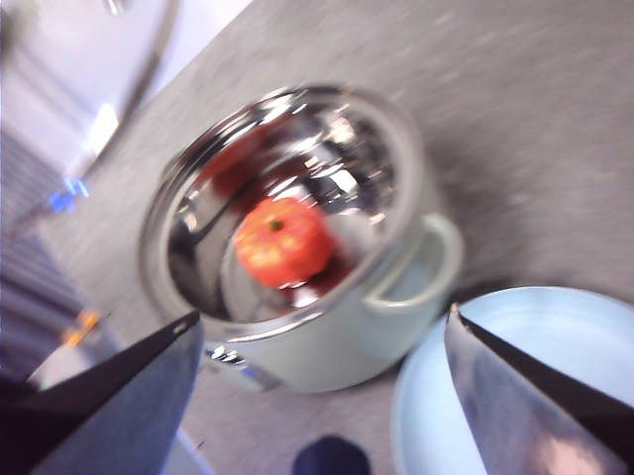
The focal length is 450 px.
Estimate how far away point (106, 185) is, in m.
0.713
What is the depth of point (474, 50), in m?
0.528
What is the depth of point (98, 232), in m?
0.650
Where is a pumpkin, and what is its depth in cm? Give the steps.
Position in the image: (281, 240)
Edge pixels: (251, 276), (318, 210)
Size in the image = sqrt((318 - 251)**2 + (276 - 210)**2) = 94 px
Actual size ~ 7.7 cm
Distance from the camera = focal length * actual size / size in the image = 450 * 7.7 / 94 = 36.9 cm
